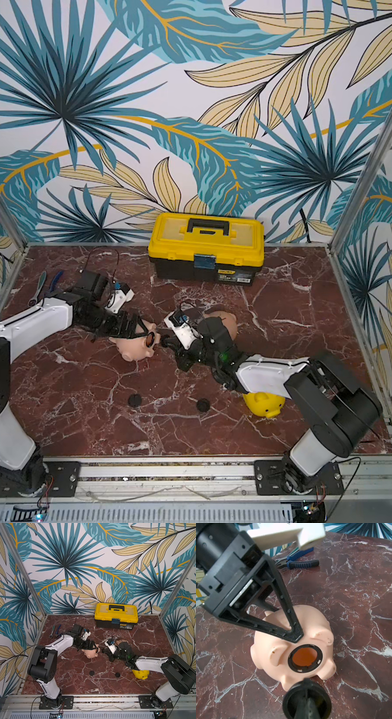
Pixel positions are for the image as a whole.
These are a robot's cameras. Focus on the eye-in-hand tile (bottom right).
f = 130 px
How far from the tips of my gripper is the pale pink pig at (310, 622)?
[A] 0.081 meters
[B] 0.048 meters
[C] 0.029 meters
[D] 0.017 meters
[A] 0.081 meters
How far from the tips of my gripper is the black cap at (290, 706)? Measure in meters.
0.012 meters
